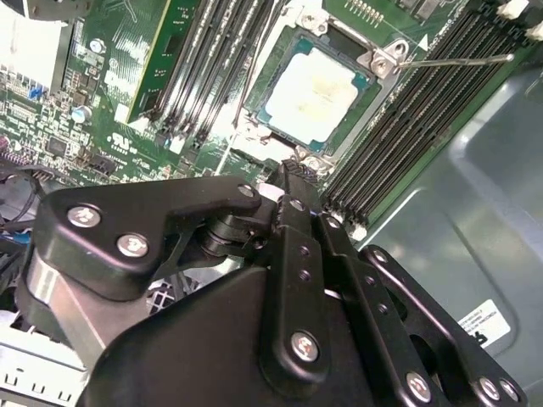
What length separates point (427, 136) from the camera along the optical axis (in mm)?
208

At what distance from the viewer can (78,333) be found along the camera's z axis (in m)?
0.064

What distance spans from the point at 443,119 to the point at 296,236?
0.505 feet

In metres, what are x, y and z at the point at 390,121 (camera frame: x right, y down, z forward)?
(0.073, -0.049, 0.203)

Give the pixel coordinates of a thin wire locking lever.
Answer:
(457, 61)

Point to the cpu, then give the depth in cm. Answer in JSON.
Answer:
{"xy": [312, 91], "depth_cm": 19.1}

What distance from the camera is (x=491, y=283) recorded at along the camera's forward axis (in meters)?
0.146

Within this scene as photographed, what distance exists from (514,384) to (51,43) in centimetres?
24.7

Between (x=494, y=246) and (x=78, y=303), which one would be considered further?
(x=494, y=246)

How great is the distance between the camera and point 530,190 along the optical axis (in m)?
0.153

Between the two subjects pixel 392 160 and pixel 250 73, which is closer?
pixel 250 73

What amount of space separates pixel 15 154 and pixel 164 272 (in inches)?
8.21

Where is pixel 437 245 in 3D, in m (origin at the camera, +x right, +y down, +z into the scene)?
(0.093, 0.024, 0.185)

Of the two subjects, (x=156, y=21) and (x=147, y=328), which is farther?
(x=156, y=21)

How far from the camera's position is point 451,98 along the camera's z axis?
0.642ft

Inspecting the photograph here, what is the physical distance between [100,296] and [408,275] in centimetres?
9.5

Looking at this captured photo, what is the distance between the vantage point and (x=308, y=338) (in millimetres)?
65

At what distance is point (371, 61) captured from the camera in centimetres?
18.4

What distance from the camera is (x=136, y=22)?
0.600 ft
